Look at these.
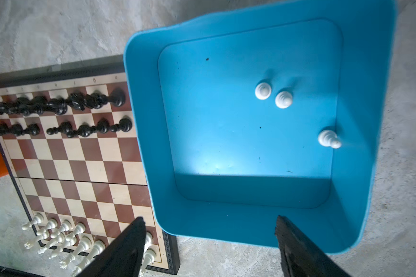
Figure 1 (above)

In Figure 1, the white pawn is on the left.
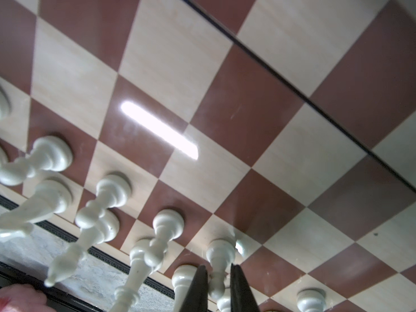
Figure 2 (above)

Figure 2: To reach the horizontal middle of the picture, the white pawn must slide right.
